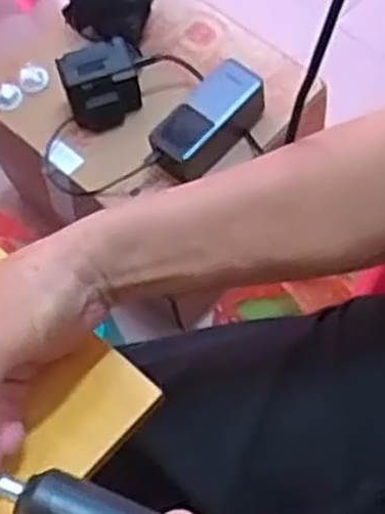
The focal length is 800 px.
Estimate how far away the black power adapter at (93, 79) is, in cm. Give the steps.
Opposite edges: (91, 43), (119, 125)
Real size: about 9.3 cm
Size in pixels = sqrt((119 - 91)^2 + (125 - 43)^2) = 87 px
Depth = focal length * real size / size in pixels = 800 * 9.3 / 87 = 85.5 cm
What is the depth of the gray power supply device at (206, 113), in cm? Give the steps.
Opposite edges: (256, 74), (161, 168)
Real size: about 14.2 cm
Size in pixels = sqrt((256 - 161)^2 + (168 - 74)^2) = 134 px
Depth = focal length * real size / size in pixels = 800 * 14.2 / 134 = 84.8 cm
